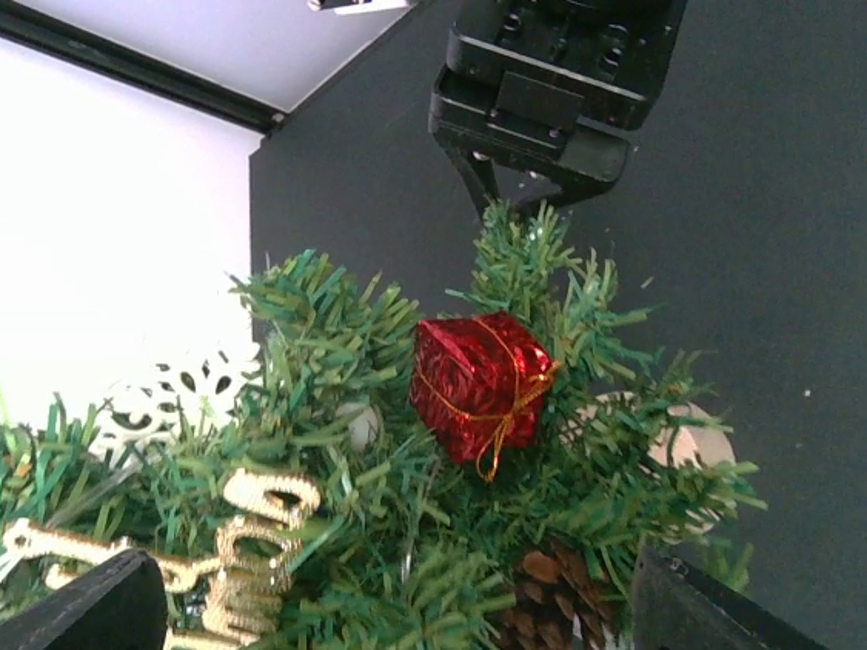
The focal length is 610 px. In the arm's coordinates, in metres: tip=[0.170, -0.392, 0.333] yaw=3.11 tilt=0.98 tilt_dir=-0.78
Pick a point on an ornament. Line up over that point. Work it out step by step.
Ornament: pixel (482, 373)
Where the gripper would land: (692, 533)
Offset right in the picture ≈ -0.037 m
Offset up in the picture ≈ 0.045 m
Picture right, in the arm's axes = (cos(yaw), sin(yaw)) = (cos(3.11), sin(3.11)) = (-1.000, 0.032)
Picture up, in the arm's axes = (-sin(yaw), cos(yaw)) = (-0.032, -1.000)
Move = offset right × picture right + offset up × picture up = -0.037 × (-1.000, 0.032) + 0.045 × (-0.032, -1.000) = (0.036, -0.046) m
Target = tip + move = (0.170, -0.392) + (0.036, -0.046) = (0.206, -0.438) m
Distance to move = √(0.036² + (-0.046)²) = 0.058 m
Lined up before moving (within 0.02 m)? 0.058 ≥ 0.02, so no
